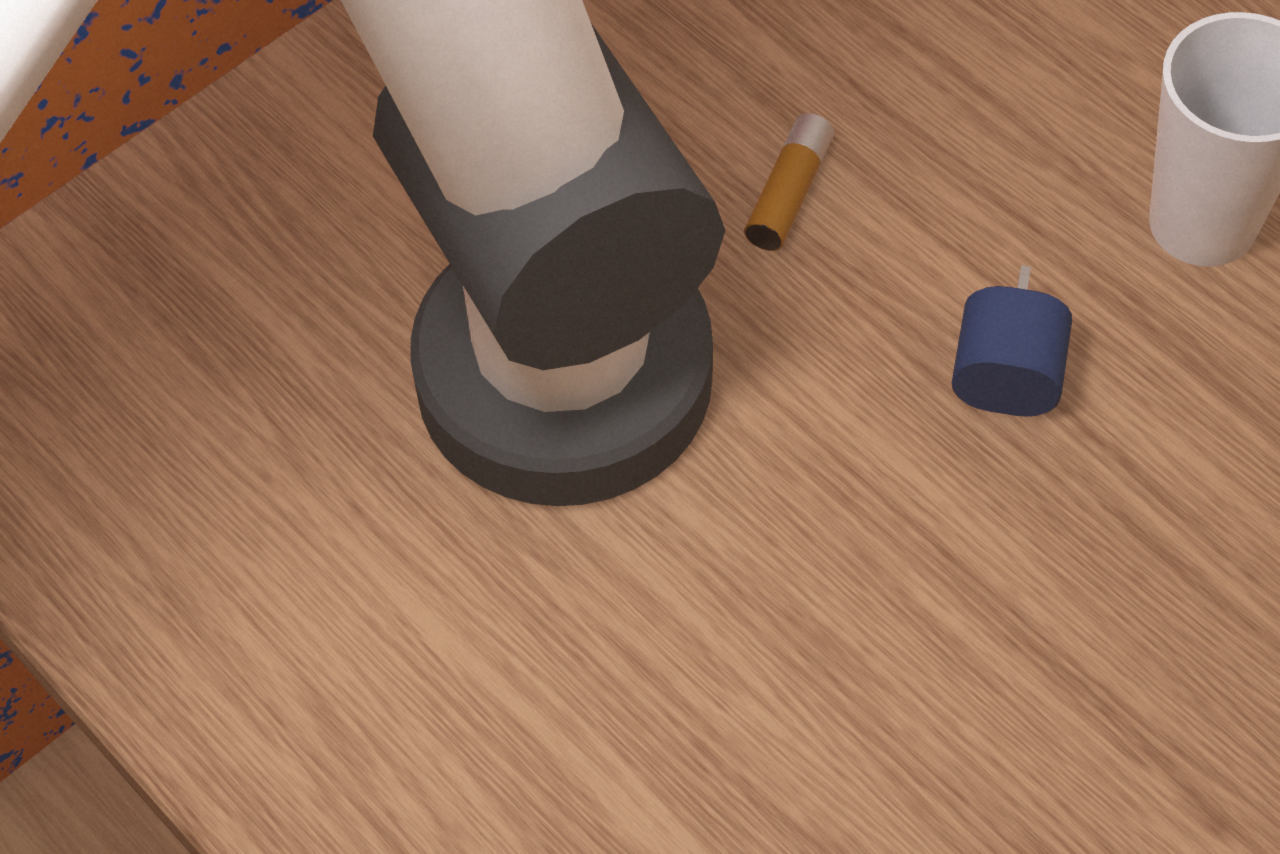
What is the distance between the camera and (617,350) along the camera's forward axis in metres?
0.953

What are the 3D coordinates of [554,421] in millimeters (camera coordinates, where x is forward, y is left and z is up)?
(973, 34, 2)

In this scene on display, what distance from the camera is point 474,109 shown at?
794 mm

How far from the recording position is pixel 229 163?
1088 mm

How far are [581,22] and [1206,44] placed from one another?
316 millimetres

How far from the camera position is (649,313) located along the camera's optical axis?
2.990 feet

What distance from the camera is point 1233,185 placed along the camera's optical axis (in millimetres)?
986

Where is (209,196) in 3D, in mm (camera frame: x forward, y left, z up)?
(1078, 191, 102)

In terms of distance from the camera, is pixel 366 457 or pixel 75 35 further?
pixel 75 35

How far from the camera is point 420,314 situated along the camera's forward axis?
3.290 feet

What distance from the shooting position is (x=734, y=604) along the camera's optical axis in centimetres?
96.8

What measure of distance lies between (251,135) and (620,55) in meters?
0.172

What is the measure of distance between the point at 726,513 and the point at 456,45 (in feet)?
0.951

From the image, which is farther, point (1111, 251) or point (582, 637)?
point (1111, 251)

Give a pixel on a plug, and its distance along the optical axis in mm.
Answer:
(1012,350), 980 mm

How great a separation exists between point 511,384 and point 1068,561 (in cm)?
23.4

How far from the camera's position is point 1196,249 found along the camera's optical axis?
103.6 centimetres

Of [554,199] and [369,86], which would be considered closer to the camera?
[554,199]
